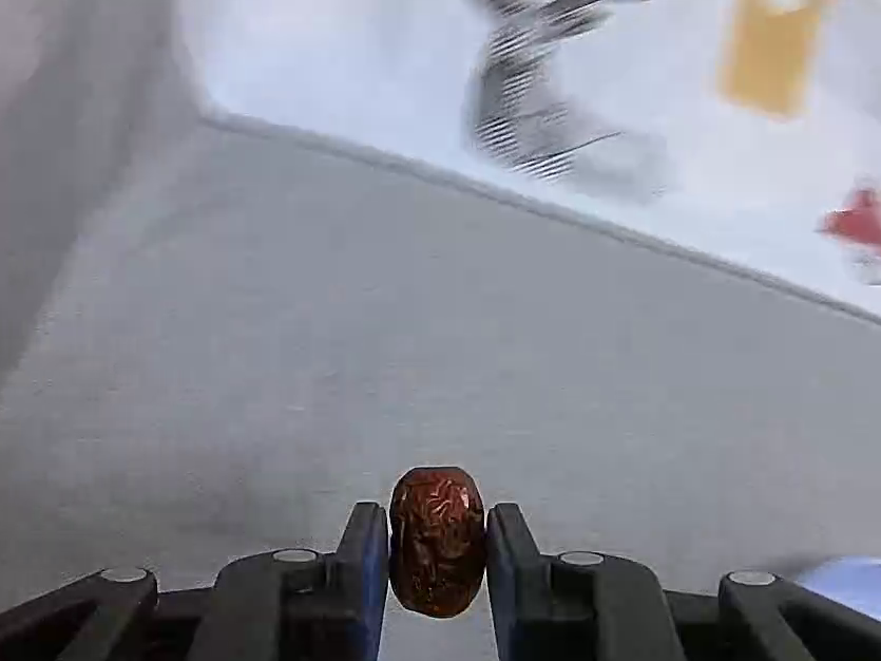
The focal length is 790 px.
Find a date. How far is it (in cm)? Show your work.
Location: (436, 541)
Edge pixels: (437, 467), (437, 618)
Apparent size = 618 - 467 = 151 px
Real size: about 2.9 cm
Depth = focal length * real size / apparent size = 790 * 2.9 / 151 = 15.2 cm
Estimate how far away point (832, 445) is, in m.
0.356
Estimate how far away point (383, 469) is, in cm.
28.2
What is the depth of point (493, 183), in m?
0.392
